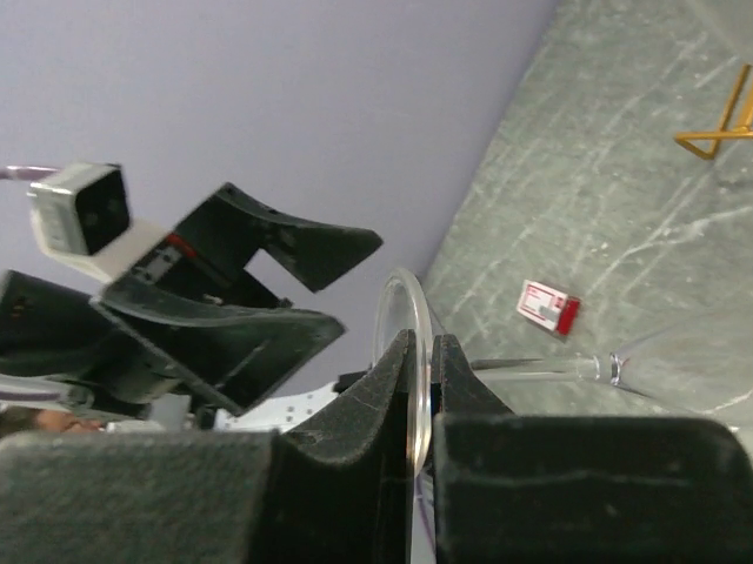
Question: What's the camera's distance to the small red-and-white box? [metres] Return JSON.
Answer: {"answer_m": 0.490}

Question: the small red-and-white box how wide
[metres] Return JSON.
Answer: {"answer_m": 0.036}

